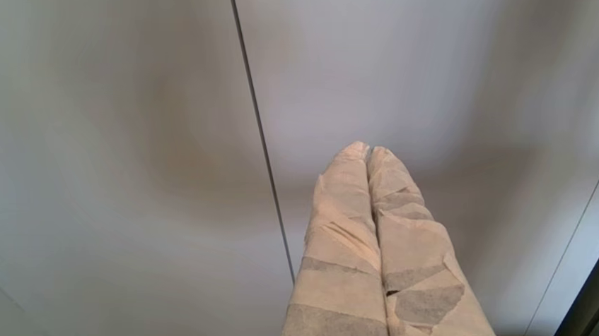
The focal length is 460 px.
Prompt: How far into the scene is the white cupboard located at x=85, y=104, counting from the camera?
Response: The white cupboard located at x=85, y=104 has a depth from the camera of 51.4cm.

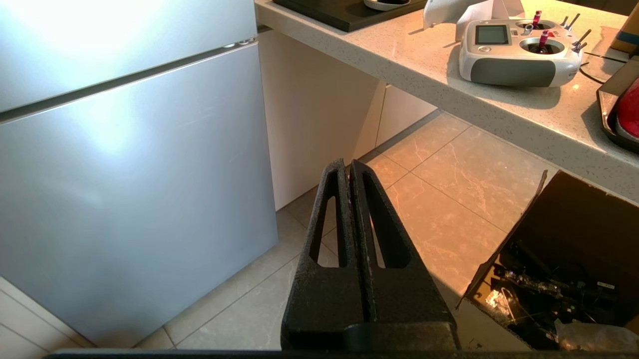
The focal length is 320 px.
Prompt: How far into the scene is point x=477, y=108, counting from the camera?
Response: Point x=477, y=108 has a depth from the camera of 45.5cm.

